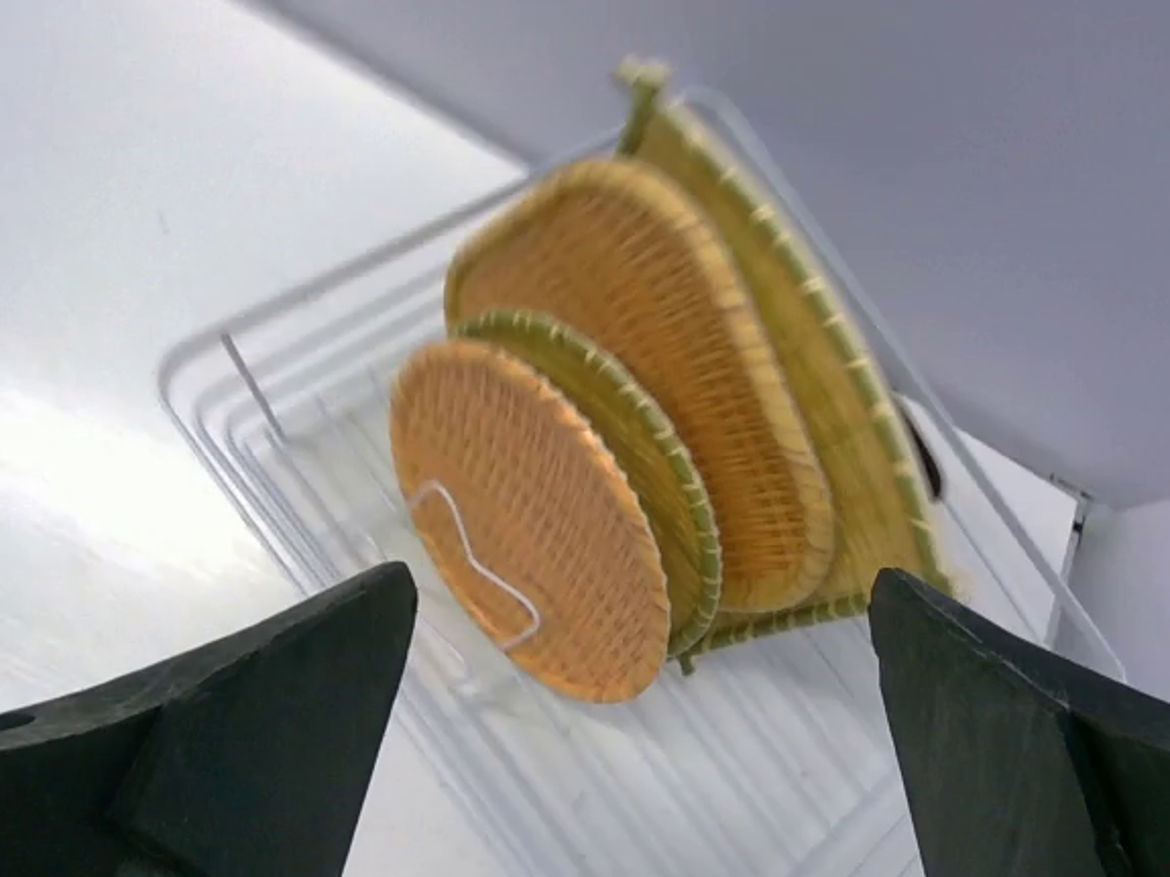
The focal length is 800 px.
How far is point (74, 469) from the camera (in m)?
0.383
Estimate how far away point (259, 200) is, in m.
0.438
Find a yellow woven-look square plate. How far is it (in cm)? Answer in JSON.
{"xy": [835, 389], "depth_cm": 28.1}
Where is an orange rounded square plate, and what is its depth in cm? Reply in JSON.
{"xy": [652, 285], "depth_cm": 30.4}
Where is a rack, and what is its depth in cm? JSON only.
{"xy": [267, 407], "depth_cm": 41.1}
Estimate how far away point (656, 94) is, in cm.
26.5
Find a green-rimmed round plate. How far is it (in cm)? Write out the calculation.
Location: (682, 511)
Endpoints: (513, 309), (718, 608)
Span in the image = √((718 - 513)² + (608 - 309)²) = 363 px
Physical span ≈ 14.6 cm
Depth = focal length · physical span / span in the image = 800 · 14.6 / 363 = 32.2 cm
